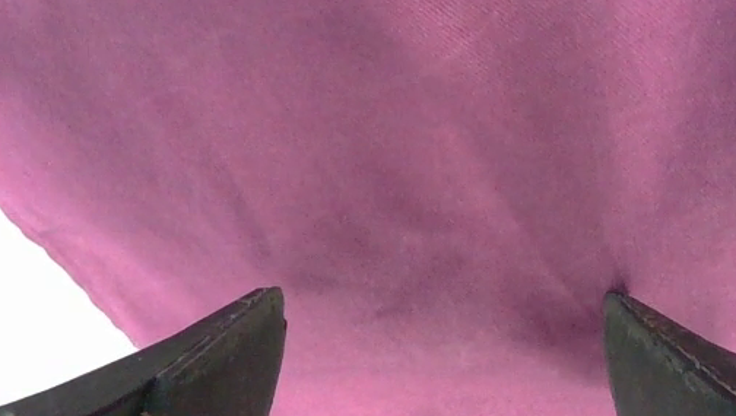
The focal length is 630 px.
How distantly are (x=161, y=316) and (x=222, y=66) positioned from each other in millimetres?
94

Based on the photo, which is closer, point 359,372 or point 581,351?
point 581,351

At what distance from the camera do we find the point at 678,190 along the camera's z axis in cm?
11.9

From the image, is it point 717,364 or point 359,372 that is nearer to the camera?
point 717,364

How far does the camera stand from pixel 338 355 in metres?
0.185

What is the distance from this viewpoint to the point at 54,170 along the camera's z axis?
17.5 cm

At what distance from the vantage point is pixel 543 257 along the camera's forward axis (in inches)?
5.49

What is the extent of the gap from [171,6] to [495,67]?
0.218ft

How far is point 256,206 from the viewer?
0.159 m

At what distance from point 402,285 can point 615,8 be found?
84 mm

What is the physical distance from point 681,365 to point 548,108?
53 millimetres

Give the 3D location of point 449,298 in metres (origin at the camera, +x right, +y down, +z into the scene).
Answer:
(0.021, 0.023, 0.157)

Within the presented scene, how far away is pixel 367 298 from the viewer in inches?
6.56

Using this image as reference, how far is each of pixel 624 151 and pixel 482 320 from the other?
6.0 cm

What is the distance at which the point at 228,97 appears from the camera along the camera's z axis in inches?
5.59

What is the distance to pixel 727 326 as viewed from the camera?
0.439ft

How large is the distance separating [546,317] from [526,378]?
25mm

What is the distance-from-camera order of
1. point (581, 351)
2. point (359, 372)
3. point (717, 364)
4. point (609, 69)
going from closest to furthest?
point (717, 364) → point (609, 69) → point (581, 351) → point (359, 372)

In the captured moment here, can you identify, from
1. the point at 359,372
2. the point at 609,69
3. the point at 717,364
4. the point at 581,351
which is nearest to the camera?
the point at 717,364

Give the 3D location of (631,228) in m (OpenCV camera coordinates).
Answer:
(0.056, 0.004, 0.127)

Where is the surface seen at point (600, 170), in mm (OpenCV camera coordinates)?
(47, -8, 122)

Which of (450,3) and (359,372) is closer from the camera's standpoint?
(450,3)

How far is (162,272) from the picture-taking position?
187 mm
